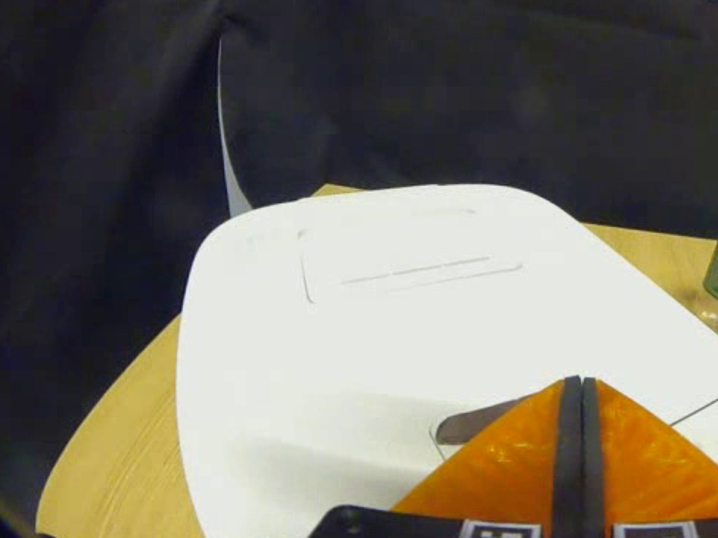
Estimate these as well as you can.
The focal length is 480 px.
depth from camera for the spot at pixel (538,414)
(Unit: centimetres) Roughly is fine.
about 12 cm
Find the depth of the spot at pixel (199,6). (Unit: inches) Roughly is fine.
about 29 in
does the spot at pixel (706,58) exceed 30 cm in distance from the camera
yes
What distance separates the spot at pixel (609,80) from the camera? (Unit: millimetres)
about 535 mm
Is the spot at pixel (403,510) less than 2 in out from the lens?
no
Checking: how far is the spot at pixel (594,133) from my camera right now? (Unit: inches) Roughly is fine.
about 23 in
